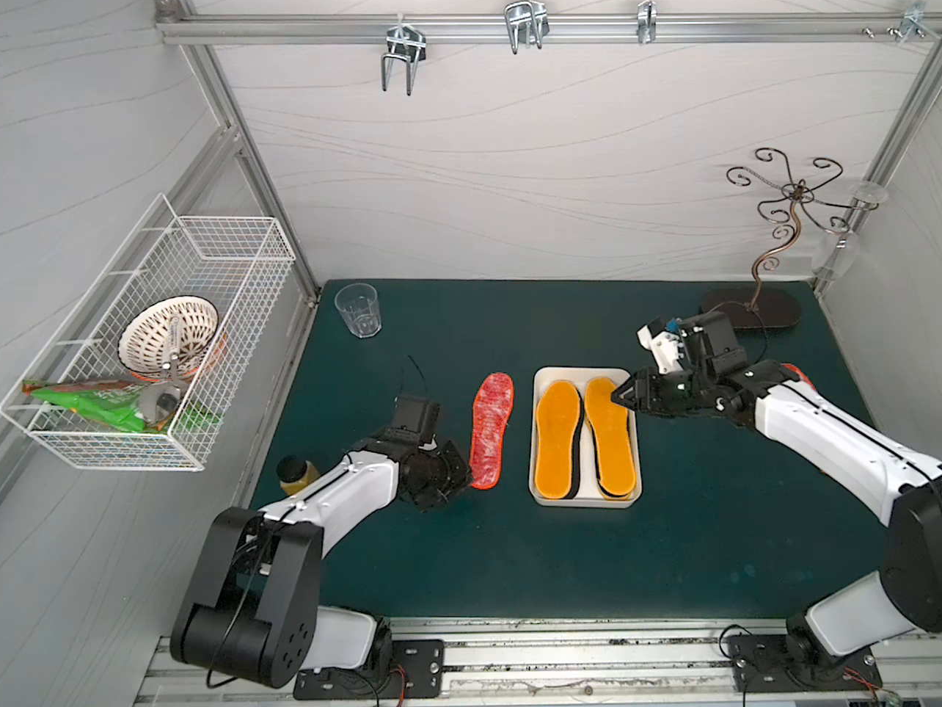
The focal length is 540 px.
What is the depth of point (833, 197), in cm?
94.7
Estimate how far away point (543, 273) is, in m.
1.271
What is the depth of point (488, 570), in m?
0.848
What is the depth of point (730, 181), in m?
0.945
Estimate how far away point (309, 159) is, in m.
1.014
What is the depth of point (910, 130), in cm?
96.2
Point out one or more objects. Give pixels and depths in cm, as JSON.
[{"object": "green plastic toy", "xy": [122, 404], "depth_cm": 55.8}, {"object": "left metal hook", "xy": [406, 42], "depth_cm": 80.4}, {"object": "right metal bracket", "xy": [915, 20], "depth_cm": 78.3}, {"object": "small metal hook", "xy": [646, 33], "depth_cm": 80.0}, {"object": "dark metal jewelry stand", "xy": [750, 309], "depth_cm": 118.1}, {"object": "middle metal hook", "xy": [527, 23], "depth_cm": 78.6}]
